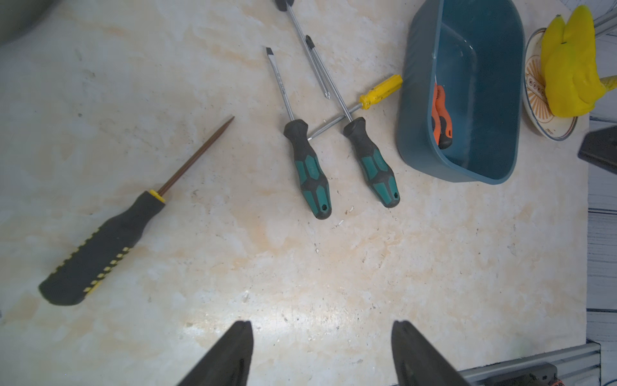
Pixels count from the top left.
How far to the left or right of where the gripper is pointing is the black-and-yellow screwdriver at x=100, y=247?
left 16.0 cm
